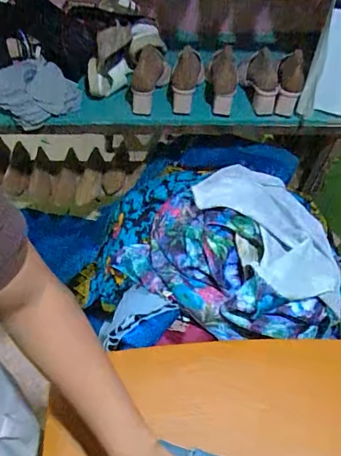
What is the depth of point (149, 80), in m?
0.959
